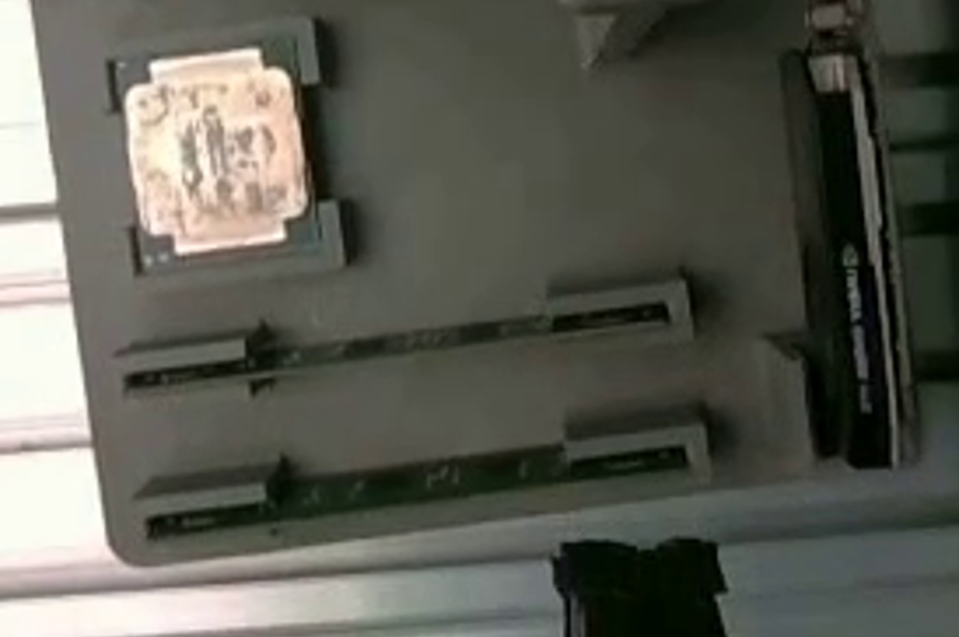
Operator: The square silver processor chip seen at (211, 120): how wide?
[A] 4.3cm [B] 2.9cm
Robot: [A]
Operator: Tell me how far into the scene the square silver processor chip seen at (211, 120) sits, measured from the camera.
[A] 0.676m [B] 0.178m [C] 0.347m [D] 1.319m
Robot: [C]
